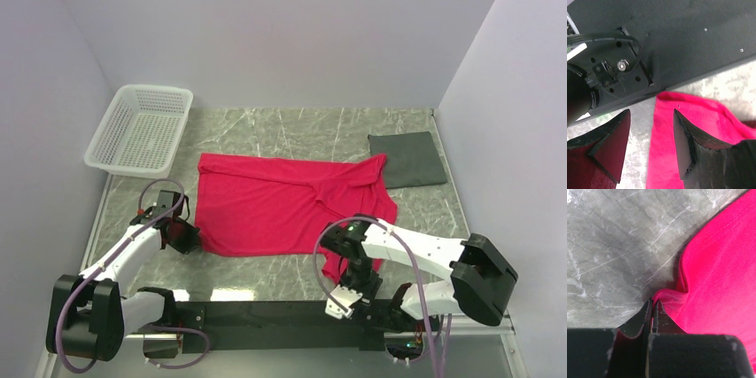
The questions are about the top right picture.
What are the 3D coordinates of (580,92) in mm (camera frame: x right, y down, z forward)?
(-90, -3, 171)

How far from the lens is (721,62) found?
0.149 m

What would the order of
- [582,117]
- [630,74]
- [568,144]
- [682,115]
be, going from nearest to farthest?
1. [568,144]
2. [682,115]
3. [630,74]
4. [582,117]

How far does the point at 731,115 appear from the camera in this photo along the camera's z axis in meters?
0.156

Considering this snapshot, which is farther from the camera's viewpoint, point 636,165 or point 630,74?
point 636,165

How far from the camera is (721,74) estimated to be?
15.5cm

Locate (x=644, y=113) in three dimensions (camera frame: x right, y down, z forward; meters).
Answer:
(-0.023, 0.024, 0.202)

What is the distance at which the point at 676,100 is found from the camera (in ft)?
0.576

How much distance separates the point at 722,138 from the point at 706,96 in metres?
0.050

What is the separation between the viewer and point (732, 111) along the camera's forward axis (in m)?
0.169

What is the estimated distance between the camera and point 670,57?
15.9cm

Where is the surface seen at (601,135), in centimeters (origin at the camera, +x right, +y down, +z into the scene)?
(-3.3, 2.3, 8.4)

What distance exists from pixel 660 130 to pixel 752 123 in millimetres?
106

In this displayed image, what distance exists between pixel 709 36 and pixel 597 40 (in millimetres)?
97

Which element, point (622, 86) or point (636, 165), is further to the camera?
point (636, 165)

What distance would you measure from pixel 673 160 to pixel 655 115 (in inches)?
3.08

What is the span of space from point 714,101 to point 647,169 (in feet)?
0.541

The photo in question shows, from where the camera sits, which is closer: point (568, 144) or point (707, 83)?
point (568, 144)

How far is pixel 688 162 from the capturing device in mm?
78

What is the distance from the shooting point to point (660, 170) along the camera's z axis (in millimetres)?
236

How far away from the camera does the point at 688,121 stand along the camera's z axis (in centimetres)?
11.2

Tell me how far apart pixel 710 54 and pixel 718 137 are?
9.4cm

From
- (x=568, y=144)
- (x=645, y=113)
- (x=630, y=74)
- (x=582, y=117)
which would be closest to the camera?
(x=568, y=144)
